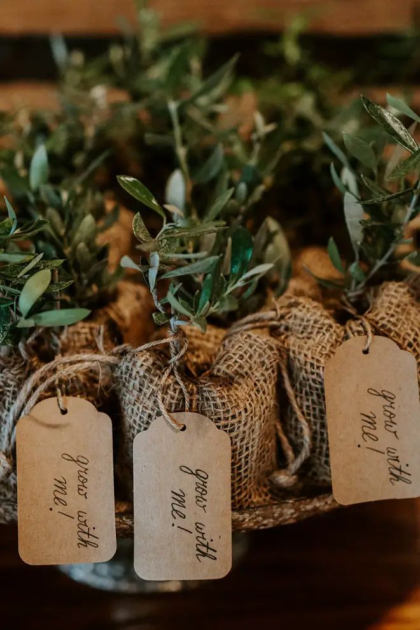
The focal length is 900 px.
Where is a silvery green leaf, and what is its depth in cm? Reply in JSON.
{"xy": [55, 318], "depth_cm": 49.3}
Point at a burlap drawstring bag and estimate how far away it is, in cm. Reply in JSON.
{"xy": [211, 398], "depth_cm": 50.2}
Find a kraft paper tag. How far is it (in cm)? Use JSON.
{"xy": [65, 484], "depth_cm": 50.6}
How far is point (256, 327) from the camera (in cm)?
53.6
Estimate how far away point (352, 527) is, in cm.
64.0
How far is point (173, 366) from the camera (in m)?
0.503
